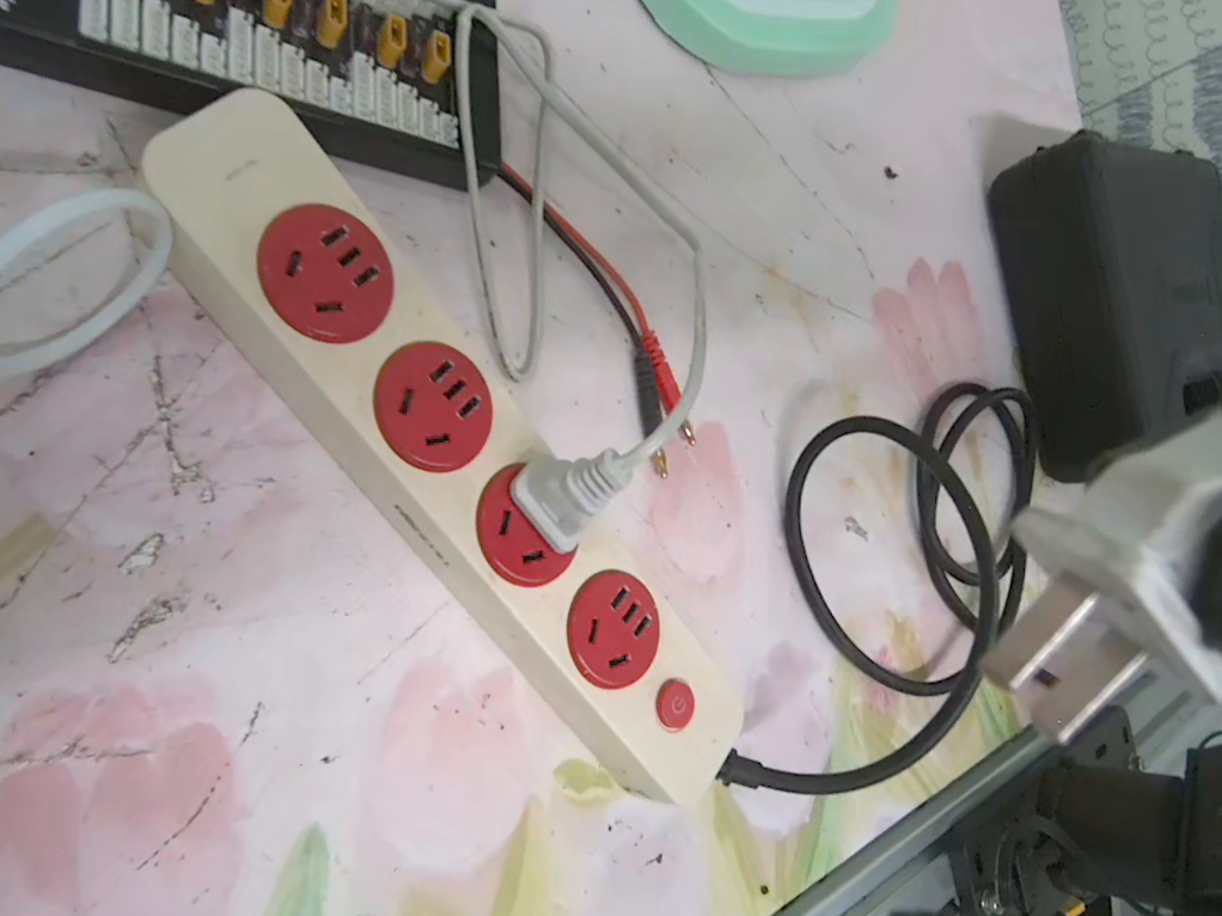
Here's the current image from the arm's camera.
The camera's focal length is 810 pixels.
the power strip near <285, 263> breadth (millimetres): 52
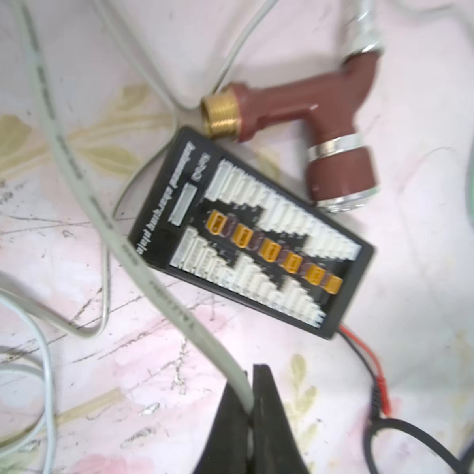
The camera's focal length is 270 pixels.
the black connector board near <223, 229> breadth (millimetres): 66
